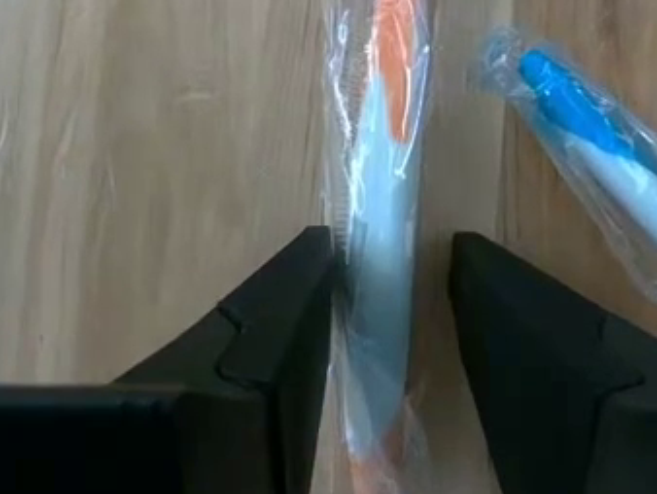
- Is the blue-accented toothbrush at pixel column 644, row 195 close enough for the gripper's fingertips, given they can travel 7 centimeters at most? Answer yes or no.
- yes
- To get to the orange accent at pixel column 389, row 37, must the blue-accented toothbrush at pixel column 644, row 195 move right or left in the picture?
- left
- On screen, must the orange accent at pixel column 389, row 37 move down or up to reach the blue-accented toothbrush at pixel column 644, row 195?
- down
